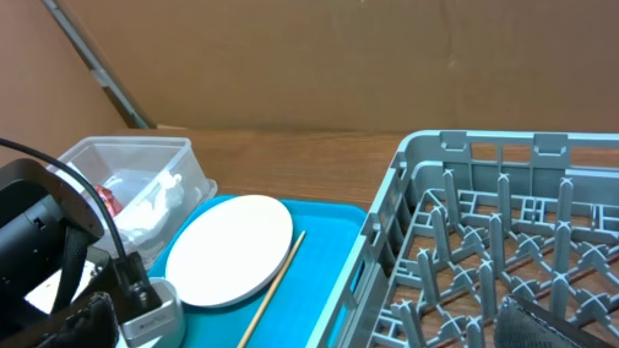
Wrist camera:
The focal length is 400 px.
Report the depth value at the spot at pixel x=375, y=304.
38.7 cm
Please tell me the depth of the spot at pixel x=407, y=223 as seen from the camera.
45.8 cm
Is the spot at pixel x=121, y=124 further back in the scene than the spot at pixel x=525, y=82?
yep
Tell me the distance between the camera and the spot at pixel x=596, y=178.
39.0 cm
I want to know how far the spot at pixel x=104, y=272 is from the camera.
30.6 cm
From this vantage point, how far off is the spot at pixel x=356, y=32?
55.2 cm
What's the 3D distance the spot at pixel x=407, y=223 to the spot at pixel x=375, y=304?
11.0 cm
